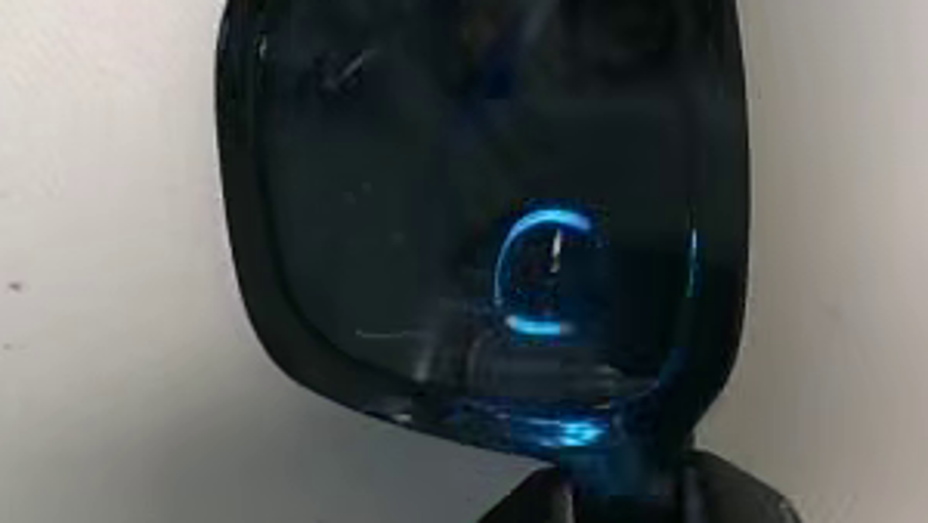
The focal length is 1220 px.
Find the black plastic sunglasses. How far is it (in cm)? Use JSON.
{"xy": [484, 168], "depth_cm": 12.0}
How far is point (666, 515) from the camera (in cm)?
12.3
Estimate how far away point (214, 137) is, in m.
0.138
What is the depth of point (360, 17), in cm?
12.3
